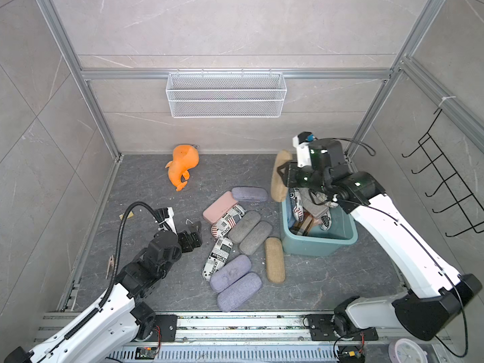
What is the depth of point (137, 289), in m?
0.54
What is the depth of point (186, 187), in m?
1.09
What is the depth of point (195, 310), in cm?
79.4
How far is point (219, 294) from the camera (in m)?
0.80
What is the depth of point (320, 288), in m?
0.83
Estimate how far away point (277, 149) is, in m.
1.26
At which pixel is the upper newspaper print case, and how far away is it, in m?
(325, 221), 0.927 m
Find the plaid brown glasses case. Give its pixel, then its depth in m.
(294, 228), 0.923 m
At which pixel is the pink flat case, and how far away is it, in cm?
(228, 200), 102.4 cm
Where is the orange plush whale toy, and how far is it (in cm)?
(185, 156), 111.0 cm
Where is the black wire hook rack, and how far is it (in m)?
(454, 215), 0.728 m
